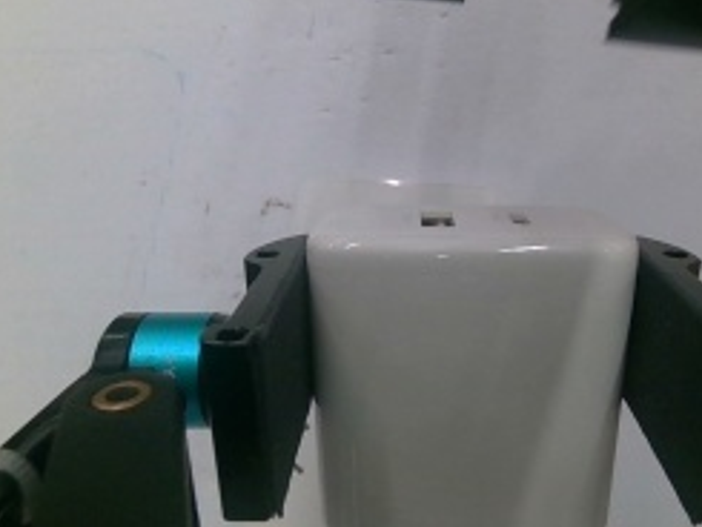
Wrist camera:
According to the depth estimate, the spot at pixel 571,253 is 3.6in from the camera.
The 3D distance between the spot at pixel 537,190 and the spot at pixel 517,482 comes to 7.6in.
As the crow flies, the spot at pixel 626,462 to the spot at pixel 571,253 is 7.1in.
